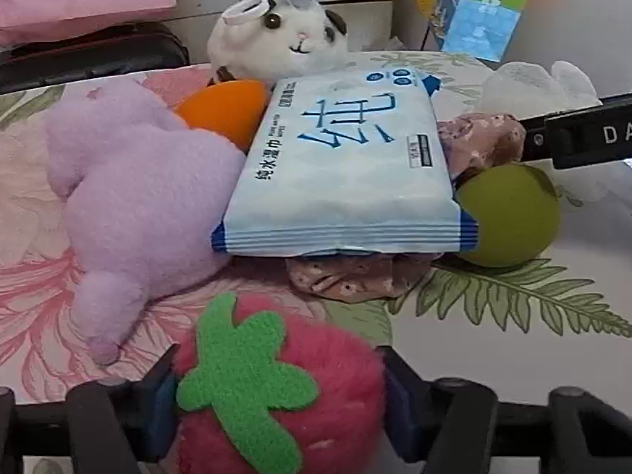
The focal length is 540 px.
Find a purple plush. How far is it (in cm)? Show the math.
Position in the image: (141, 205)
Opposite edges: (65, 230), (227, 202)
Span in pixels = sqrt((227 - 65)^2 + (230 - 202)^2) = 164 px
Real span: about 5.9 cm
Distance = focal length * real span / span in pixels = 540 * 5.9 / 164 = 19.4 cm
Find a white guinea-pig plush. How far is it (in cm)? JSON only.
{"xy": [286, 31], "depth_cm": 26.6}
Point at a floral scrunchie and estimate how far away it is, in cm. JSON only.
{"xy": [481, 140], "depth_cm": 19.1}
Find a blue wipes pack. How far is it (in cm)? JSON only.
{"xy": [347, 172], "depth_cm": 18.0}
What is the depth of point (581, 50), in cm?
60.9
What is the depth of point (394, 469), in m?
0.138
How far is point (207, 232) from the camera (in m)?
0.181
